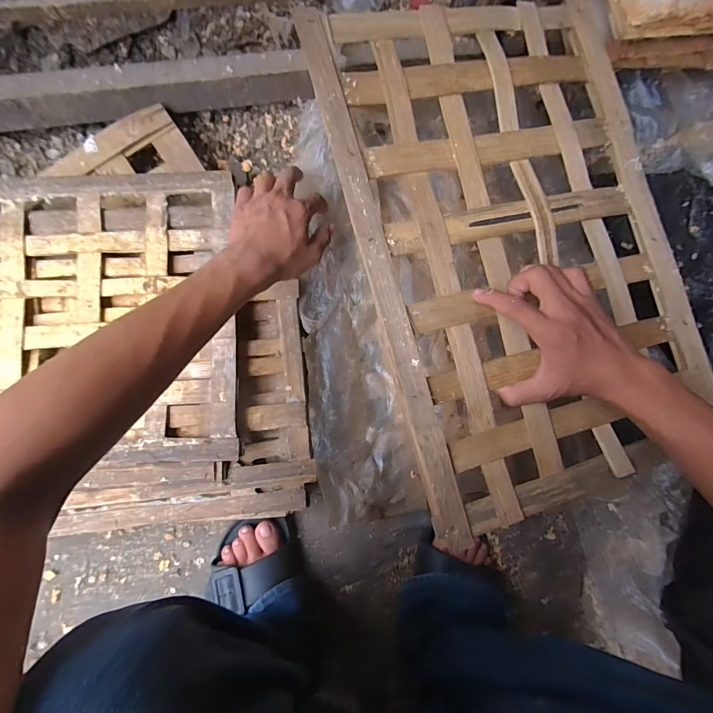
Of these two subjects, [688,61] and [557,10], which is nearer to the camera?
[557,10]

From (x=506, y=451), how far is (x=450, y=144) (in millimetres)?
323

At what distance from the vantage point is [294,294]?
481mm

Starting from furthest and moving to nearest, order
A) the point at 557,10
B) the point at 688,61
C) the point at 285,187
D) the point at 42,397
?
1. the point at 688,61
2. the point at 557,10
3. the point at 285,187
4. the point at 42,397

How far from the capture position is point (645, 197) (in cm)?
44.1

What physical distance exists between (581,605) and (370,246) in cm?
58.7

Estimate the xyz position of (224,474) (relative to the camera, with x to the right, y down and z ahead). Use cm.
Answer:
(-15.6, 13.9, 44.8)

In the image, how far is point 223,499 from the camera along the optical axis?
0.463 metres

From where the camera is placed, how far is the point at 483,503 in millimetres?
363

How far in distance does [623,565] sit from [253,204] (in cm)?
66.4

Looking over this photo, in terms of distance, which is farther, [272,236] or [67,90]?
[67,90]

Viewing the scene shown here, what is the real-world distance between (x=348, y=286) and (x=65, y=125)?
462 millimetres

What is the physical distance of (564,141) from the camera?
436mm

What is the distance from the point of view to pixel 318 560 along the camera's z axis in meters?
0.518

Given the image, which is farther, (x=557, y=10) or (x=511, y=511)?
(x=557, y=10)

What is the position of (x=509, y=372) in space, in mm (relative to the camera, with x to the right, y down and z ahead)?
(153, 16, 385)

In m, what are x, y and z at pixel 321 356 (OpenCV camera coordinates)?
(-0.045, 0.001, 0.480)

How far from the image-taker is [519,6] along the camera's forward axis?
0.451m

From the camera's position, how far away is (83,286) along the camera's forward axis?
1.489ft

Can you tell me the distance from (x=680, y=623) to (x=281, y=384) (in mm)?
613

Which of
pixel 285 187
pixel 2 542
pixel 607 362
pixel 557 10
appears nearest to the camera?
pixel 2 542

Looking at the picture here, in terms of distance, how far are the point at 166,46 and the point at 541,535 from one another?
0.922 meters

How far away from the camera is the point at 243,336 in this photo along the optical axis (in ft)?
1.712
